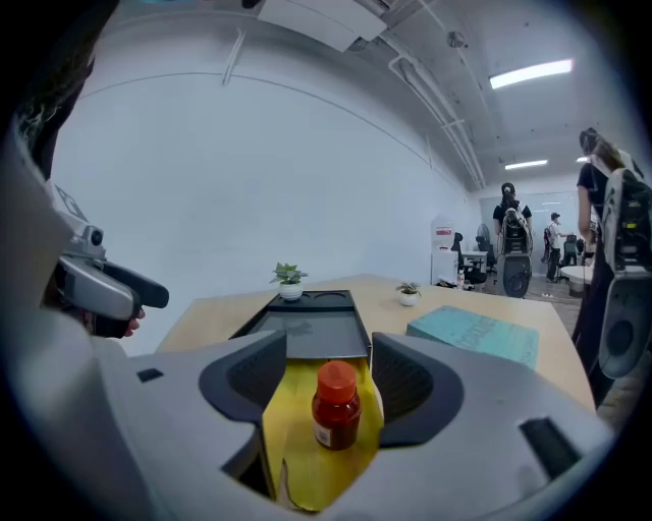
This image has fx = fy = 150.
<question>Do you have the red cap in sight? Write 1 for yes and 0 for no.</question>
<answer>1</answer>
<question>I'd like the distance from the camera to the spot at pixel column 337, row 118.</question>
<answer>100.2 cm.</answer>
